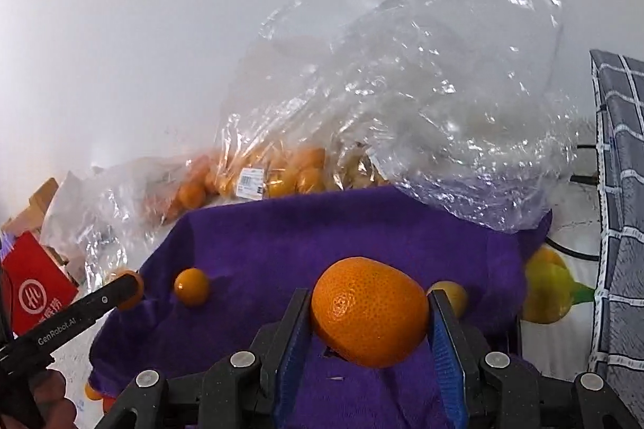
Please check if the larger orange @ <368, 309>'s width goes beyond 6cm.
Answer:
No.
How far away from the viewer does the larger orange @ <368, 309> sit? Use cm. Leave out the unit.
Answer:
10.0
